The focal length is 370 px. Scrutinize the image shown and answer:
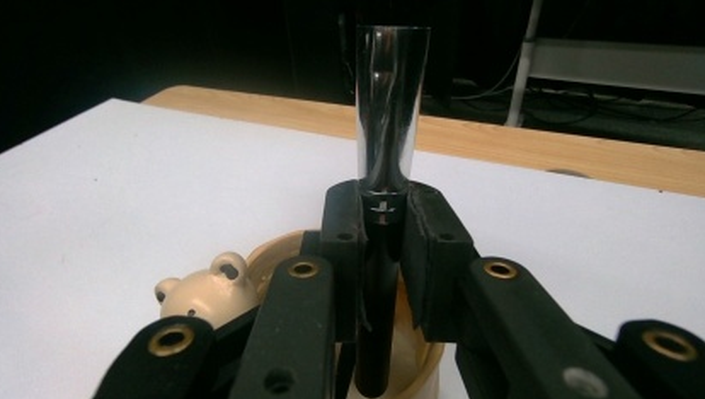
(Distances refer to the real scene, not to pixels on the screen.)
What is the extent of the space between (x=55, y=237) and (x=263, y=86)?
133.6cm

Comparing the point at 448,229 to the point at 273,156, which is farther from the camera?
the point at 273,156

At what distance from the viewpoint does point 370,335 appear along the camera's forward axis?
10.0cm

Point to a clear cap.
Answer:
[389,149]

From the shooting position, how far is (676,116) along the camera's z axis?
1601 millimetres

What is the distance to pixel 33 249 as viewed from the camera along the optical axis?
0.899 ft

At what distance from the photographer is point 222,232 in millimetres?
267

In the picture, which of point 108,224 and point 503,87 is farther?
point 503,87

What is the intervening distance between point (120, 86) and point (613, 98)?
6.562 feet

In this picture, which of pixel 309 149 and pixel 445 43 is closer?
pixel 309 149

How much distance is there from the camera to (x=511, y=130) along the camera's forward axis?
370mm

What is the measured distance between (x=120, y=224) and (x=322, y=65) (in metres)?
1.328

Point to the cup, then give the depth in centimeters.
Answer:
[271, 249], 12.8 centimeters

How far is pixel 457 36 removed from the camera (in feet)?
4.783

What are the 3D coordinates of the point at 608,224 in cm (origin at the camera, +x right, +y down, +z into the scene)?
(16.3, 1.6, 23.6)

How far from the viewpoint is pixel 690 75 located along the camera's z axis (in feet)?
3.980

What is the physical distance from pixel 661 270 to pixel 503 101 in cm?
176.3

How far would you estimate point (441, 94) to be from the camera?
1626 mm

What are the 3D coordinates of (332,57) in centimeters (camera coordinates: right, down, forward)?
(-7.9, -57.9, 150.2)
